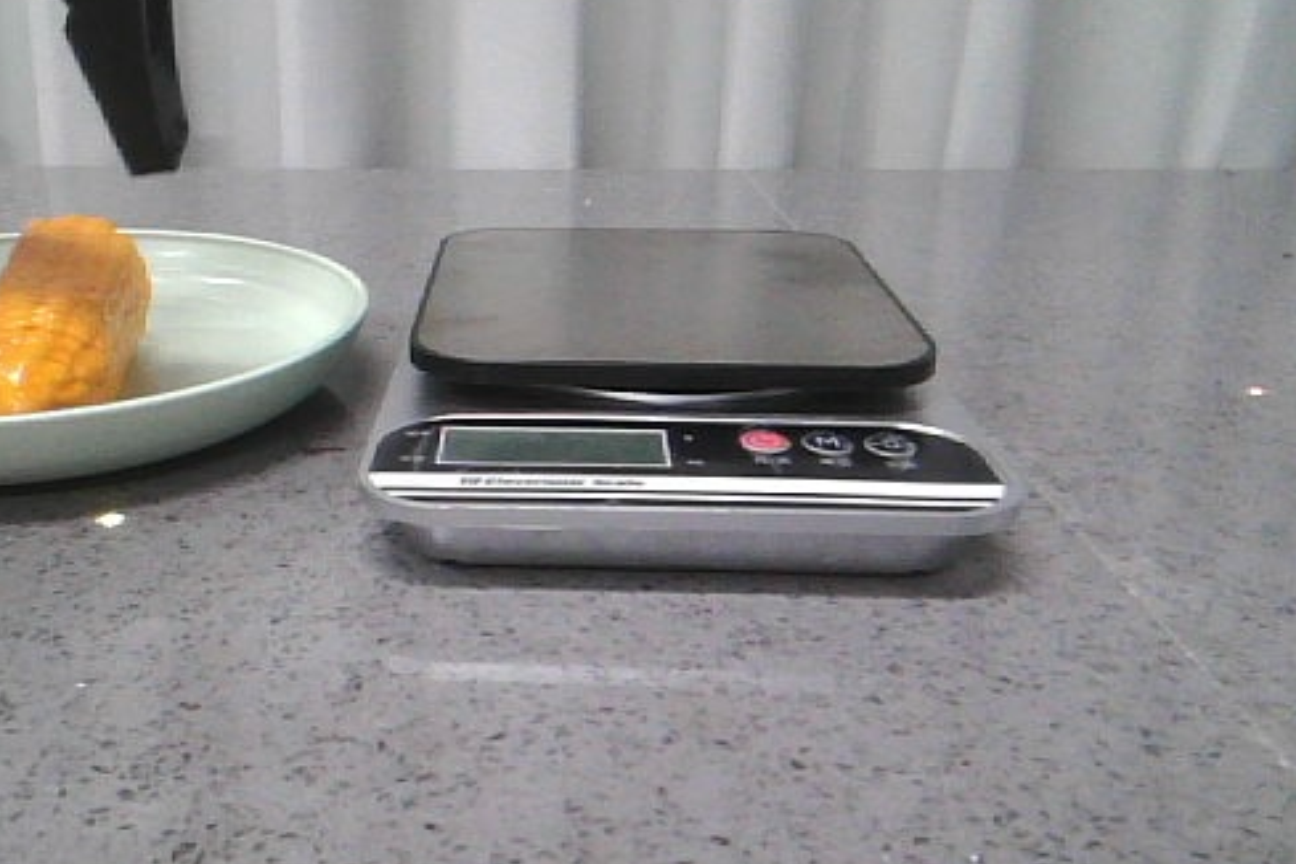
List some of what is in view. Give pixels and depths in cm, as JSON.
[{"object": "silver black kitchen scale", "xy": [634, 385], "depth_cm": 32.3}]
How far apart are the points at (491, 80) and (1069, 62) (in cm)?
36.4
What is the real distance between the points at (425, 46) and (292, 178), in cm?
12.8
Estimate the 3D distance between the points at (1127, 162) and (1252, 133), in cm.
7.4
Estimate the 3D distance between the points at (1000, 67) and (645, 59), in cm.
21.0
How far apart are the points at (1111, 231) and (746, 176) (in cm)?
25.8
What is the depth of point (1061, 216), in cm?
84.2
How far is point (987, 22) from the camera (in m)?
0.730
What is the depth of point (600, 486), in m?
0.288
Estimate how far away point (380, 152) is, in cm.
81.5
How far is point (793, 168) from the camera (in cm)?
80.6
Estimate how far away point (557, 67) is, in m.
0.737
